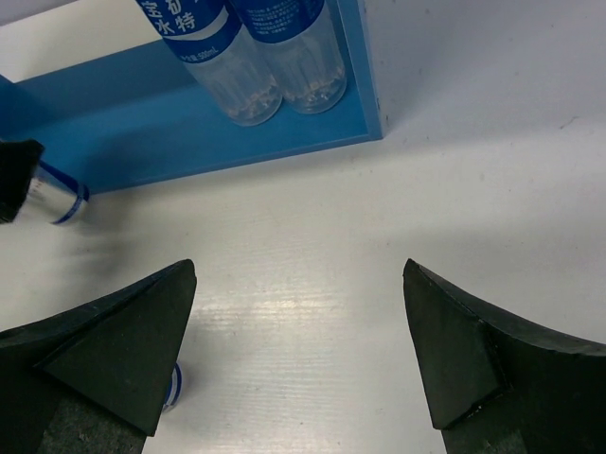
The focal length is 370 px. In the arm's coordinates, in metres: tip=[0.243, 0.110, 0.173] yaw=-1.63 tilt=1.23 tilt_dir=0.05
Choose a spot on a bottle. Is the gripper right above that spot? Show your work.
Bottle: at (294, 32)
Where the gripper would land: (367, 315)
Offset right in the picture ≈ -0.028 m
Offset up in the picture ≈ 0.194 m
Picture right, in the arm's axes = (cos(yaw), sin(yaw)) = (cos(-1.63), sin(-1.63)) = (-0.059, -0.998)
Picture up, in the arm's axes = (-sin(yaw), cos(yaw)) = (0.998, -0.059)
Move = offset right * picture right + offset up * picture up = -0.028 * (-0.059, -0.998) + 0.194 * (0.998, -0.059) = (0.195, 0.016) m
Goal = tip + move = (0.243, 0.110) + (0.195, 0.016) = (0.438, 0.126) m
Distance to move = sqrt(0.195^2 + 0.016^2) = 0.196 m
Lined up (within 0.02 m)? 0.196 >= 0.02, so no
